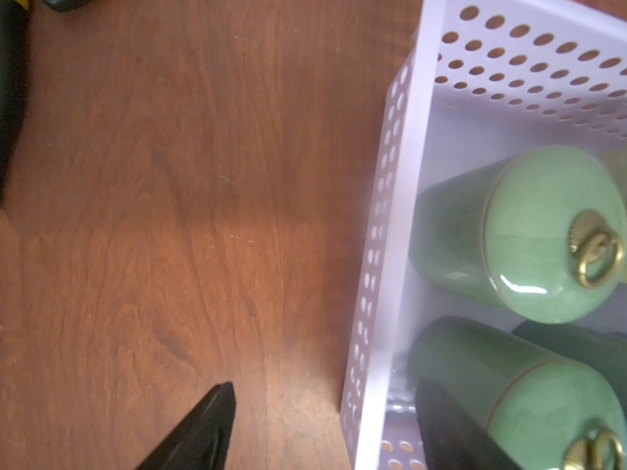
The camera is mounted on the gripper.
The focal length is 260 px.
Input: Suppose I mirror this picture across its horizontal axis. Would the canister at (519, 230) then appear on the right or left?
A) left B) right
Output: B
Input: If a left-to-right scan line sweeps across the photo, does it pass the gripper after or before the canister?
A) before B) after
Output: A
